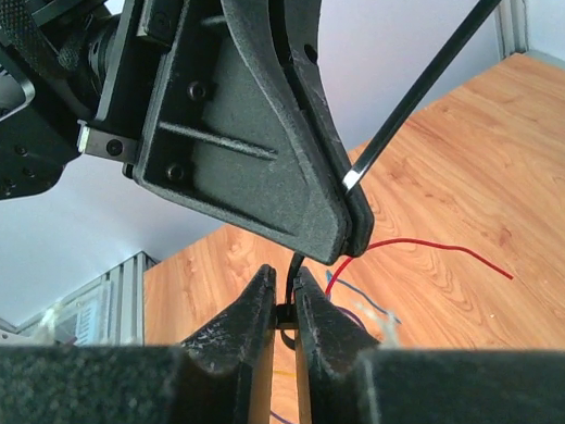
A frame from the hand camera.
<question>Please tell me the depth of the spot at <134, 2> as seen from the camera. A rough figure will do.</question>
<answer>Roughly 15 centimetres from the viewpoint.</answer>
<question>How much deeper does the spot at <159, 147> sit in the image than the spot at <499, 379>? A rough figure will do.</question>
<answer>Around 12 centimetres deeper.</answer>
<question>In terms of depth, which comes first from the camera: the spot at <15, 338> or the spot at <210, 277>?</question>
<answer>The spot at <15, 338>, I think.</answer>
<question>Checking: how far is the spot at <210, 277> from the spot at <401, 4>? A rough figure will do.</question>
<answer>Roughly 49 centimetres in a straight line.</answer>
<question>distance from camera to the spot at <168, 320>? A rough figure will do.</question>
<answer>60 centimetres or so.</answer>
